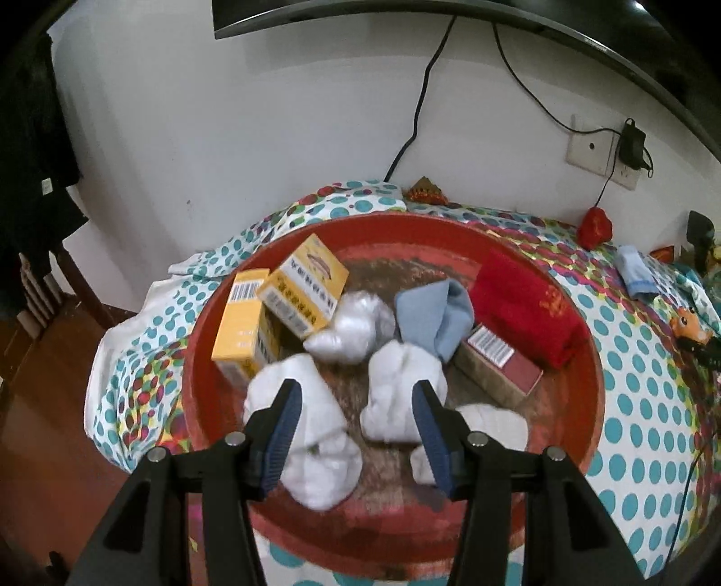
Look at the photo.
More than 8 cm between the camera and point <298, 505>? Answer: Yes
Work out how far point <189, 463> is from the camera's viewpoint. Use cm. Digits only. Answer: 6.4
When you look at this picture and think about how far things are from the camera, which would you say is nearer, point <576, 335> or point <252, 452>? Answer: point <252, 452>
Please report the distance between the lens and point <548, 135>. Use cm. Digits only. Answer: 27.8
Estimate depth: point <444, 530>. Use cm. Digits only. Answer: 11.9
